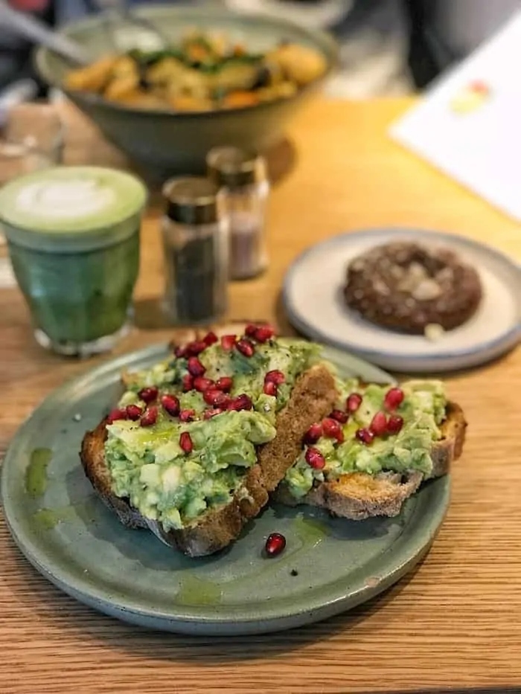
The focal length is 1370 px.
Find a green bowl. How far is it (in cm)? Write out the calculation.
Location: (194, 128)
Endpoints: (49, 83), (326, 76)
Span in the image = √((326 - 49)² + (83 - 76)²) = 277 px
Real span ≈ 19.7 cm
Depth = focal length · real span / span in the image = 1370 · 19.7 / 277 = 97.4 cm
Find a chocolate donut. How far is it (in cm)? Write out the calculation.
Location: (412, 288)
Endpoints: (347, 282), (481, 294)
Span in the image = √((481 - 347)² + (294 - 282)²) = 135 px
Real span ≈ 8.3 cm
Depth = focal length · real span / span in the image = 1370 · 8.3 / 135 = 84.2 cm
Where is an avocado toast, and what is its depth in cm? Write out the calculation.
Location: (208, 435)
Endpoints: (114, 511), (317, 346)
Span in the image = √((317 - 114)² + (511 - 346)²) = 262 px
Real span ≈ 13.1 cm
Depth = focal length · real span / span in the image = 1370 · 13.1 / 262 = 68.5 cm
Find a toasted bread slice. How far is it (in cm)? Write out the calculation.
Location: (252, 485)
Endpoints: (123, 523), (337, 396)
Span in the image = √((337 - 123)² + (523 - 396)²) = 249 px
Real span ≈ 12.5 cm
Depth = focal length · real span / span in the image = 1370 · 12.5 / 249 = 68.8 cm
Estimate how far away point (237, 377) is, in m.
0.715
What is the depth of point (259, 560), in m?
0.677
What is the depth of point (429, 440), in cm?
69.2
